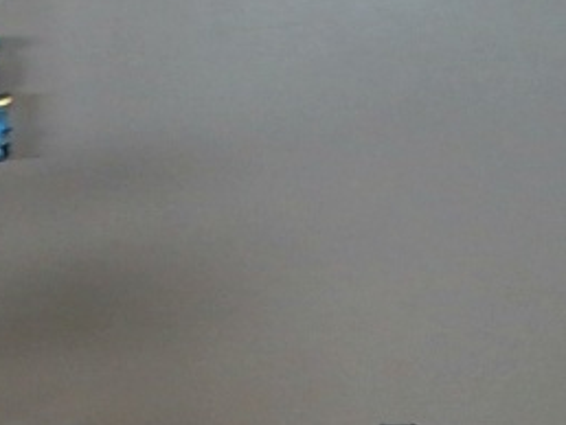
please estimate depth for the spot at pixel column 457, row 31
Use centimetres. The spot at pixel column 457, row 31 sits about 54.3 cm away.
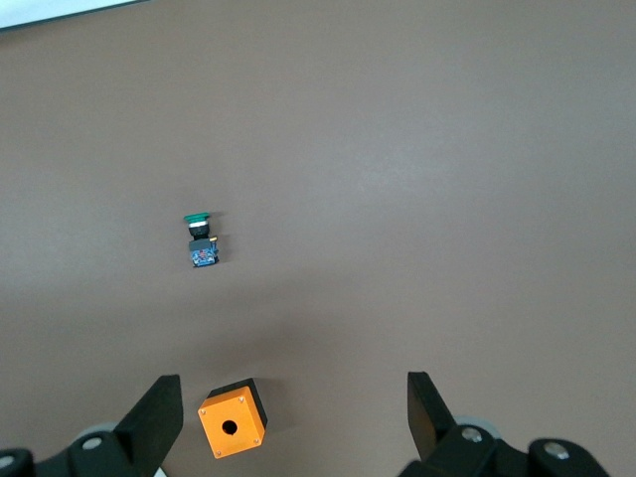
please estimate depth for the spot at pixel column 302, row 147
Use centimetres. The spot at pixel column 302, row 147 sits about 58.1 cm away.
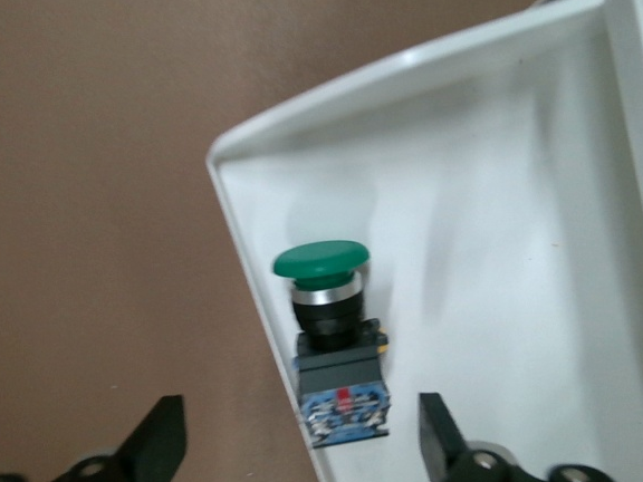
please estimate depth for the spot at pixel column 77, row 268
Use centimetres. The spot at pixel column 77, row 268 sits about 26.5 cm away.
